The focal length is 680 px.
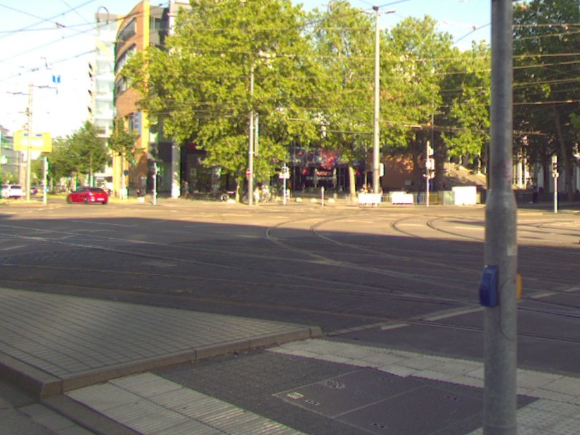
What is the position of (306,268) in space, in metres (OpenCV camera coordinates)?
(0.32, 0.85, 12.04)

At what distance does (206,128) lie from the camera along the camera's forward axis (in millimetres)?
61313

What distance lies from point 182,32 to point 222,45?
9601mm

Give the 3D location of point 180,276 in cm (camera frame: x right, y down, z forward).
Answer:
(-167, 89, 1136)

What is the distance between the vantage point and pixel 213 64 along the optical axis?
5691cm

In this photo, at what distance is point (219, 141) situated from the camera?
62.9 meters

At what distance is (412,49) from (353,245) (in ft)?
196

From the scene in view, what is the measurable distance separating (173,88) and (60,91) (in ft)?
97.5

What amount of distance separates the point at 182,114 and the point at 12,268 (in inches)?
1907

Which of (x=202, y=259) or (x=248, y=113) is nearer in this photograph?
(x=202, y=259)

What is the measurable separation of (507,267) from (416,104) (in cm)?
5822

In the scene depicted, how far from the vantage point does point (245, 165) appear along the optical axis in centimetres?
6091

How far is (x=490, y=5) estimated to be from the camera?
3.13 meters

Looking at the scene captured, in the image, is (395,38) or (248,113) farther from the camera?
(395,38)

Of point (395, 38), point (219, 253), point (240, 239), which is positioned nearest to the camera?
point (219, 253)

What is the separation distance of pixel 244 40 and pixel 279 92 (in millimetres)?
5097

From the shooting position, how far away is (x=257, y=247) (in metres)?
16.7

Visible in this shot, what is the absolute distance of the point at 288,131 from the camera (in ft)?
206

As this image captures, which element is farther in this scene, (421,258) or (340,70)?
(340,70)

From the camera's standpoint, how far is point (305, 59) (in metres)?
59.5

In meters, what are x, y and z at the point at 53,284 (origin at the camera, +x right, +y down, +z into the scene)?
(-3.34, 0.91, 10.83)

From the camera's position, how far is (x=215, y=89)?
6640 centimetres

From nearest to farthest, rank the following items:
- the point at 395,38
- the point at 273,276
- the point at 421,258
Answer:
the point at 273,276 < the point at 421,258 < the point at 395,38
